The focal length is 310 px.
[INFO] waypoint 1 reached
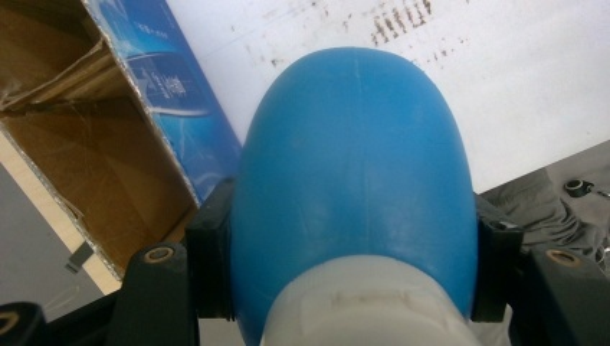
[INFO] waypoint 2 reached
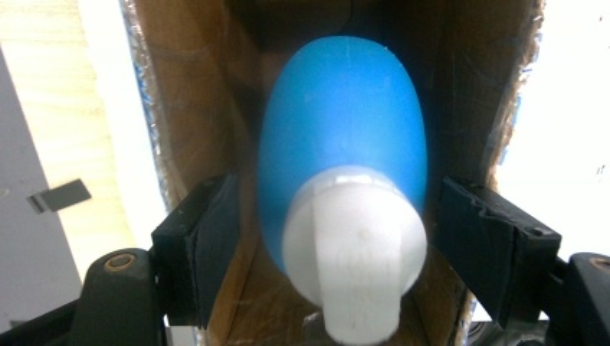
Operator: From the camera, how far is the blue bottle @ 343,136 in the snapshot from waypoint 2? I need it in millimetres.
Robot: Looks like 82 millimeters.
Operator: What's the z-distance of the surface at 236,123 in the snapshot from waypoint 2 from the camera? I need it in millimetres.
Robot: Roughly 161 millimeters.
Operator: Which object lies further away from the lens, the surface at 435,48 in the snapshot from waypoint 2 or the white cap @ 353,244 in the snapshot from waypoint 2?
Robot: the surface at 435,48 in the snapshot from waypoint 2
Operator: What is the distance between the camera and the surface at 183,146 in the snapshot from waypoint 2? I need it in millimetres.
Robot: Looks like 101 millimeters.
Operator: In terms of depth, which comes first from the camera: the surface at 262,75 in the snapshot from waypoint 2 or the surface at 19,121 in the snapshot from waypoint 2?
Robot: The surface at 262,75 in the snapshot from waypoint 2, it seems.
